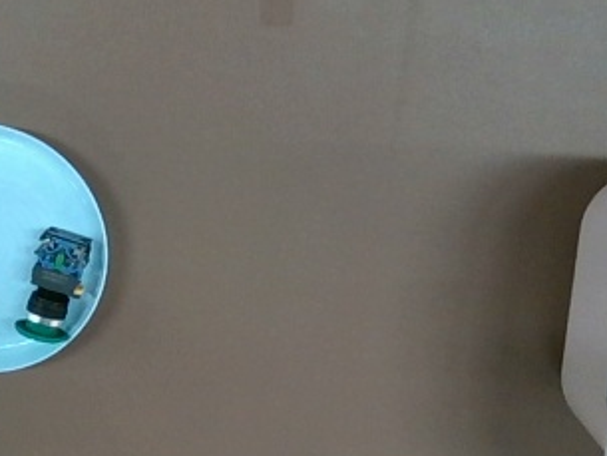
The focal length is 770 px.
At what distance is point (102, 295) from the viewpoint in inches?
22.12

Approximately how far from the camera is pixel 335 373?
0.590 m

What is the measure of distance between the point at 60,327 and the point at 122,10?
0.758 ft

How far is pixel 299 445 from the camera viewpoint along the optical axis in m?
0.598

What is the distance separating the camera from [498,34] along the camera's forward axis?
1.832 ft

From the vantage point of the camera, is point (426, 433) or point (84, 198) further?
point (426, 433)

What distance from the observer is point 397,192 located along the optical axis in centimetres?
57.1

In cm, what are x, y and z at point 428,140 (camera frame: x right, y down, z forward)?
(8.7, -6.2, 56.6)

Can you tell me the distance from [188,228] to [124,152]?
0.235 ft

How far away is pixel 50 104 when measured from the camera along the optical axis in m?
0.534

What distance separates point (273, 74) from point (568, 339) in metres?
0.287

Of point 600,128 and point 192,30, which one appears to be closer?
point 192,30

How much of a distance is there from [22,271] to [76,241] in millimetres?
51

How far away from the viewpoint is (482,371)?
60.1 centimetres

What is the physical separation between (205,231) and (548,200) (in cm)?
24.8

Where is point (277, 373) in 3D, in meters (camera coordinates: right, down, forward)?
(-0.021, 0.110, 0.586)

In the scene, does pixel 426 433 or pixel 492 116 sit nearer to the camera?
pixel 492 116

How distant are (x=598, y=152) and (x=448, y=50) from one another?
0.130 metres

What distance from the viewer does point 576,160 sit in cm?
58.0

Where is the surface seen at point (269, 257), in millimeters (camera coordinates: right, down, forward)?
(-26, 22, 570)

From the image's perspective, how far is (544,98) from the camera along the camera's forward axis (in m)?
0.569
